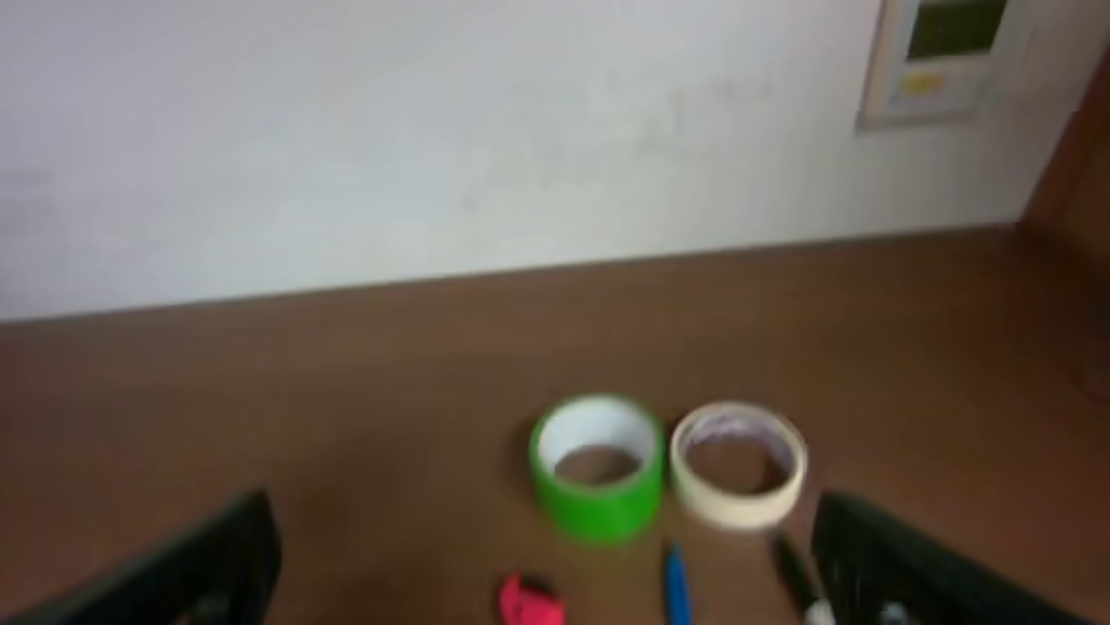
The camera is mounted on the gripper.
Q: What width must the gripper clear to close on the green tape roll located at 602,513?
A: Around 8.3 cm, I'd say.
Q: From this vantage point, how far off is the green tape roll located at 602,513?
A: 35.7 cm, roughly.
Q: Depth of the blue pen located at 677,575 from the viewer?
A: I'd say 34.4 cm.
